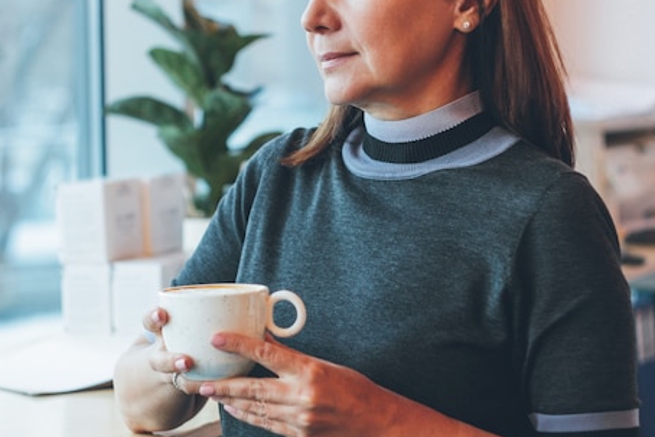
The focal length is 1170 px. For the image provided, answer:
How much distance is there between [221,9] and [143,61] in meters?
0.42

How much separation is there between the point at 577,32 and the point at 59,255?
2.43 m

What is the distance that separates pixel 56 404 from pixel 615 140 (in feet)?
7.55

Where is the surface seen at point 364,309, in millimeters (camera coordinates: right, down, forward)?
(39, 96, 1243)

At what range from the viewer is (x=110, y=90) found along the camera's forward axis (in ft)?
8.95

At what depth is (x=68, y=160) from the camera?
267 cm

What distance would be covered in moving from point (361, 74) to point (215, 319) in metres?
0.32

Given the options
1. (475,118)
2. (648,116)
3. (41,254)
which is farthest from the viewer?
(648,116)

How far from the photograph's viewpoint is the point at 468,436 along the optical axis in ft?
3.75

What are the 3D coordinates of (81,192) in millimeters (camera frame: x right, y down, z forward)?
(-418, -44, 1987)

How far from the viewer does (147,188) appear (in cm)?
205

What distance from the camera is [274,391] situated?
1.07 meters

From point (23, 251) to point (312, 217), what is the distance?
1.38m

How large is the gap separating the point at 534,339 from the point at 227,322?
0.31 m

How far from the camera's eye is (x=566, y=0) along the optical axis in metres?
3.98

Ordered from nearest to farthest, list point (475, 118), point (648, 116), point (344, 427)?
point (344, 427) < point (475, 118) < point (648, 116)

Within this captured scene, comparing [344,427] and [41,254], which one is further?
[41,254]

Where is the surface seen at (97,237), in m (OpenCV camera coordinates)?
(-0.39, 0.03, 1.98)

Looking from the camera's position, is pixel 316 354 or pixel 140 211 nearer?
pixel 316 354

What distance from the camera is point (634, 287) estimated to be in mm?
3637

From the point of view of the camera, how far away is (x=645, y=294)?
350cm

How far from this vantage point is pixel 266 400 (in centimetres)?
108

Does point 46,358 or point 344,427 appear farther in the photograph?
point 46,358
